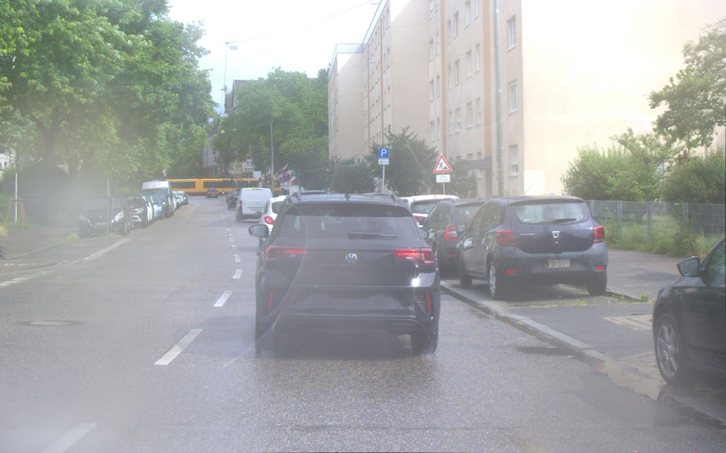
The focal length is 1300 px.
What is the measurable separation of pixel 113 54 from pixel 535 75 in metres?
22.4

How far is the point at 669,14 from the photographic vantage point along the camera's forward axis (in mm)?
53808

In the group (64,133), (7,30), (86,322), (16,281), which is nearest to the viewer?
(86,322)

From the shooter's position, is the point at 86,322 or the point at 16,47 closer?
the point at 86,322

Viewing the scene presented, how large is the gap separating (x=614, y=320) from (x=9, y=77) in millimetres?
24679

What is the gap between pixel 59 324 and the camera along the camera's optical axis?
1444cm

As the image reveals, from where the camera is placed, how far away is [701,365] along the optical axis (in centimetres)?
1004

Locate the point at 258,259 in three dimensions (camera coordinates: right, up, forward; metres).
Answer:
(-0.91, -0.33, 11.48)

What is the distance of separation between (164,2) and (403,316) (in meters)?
52.1

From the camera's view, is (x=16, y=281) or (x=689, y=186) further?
(x=689, y=186)

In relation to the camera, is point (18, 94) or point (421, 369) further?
point (18, 94)

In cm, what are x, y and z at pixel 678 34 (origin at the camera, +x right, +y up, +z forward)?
(1318, 773, 5381)

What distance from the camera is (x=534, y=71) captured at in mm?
53673

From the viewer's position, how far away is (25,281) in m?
21.8

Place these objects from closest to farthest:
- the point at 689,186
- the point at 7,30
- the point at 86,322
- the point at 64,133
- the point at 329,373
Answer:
the point at 329,373 → the point at 86,322 → the point at 689,186 → the point at 7,30 → the point at 64,133

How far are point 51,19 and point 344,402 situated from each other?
1125 inches

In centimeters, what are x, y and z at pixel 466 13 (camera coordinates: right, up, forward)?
(618, 1217, 7582)

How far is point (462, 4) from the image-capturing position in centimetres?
7646

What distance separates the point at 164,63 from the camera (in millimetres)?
60887

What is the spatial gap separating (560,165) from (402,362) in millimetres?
43018

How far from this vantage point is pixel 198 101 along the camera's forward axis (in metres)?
60.5

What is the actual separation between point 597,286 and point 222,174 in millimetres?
9047

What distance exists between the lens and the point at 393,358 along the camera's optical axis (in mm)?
12086
